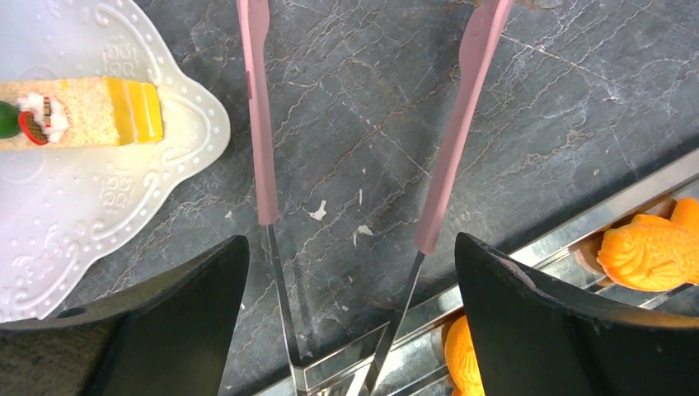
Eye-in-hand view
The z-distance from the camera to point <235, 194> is 18.2 cm.
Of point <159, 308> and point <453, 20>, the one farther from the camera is point <453, 20>.
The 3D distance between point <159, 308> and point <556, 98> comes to 19.2 cm.
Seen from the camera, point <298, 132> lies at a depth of 18.0 cm.
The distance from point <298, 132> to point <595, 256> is 16.6 cm.
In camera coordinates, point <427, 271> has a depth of 18.5 cm.
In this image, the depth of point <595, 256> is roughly 18.3 cm.
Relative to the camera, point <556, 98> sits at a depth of 17.9 cm.
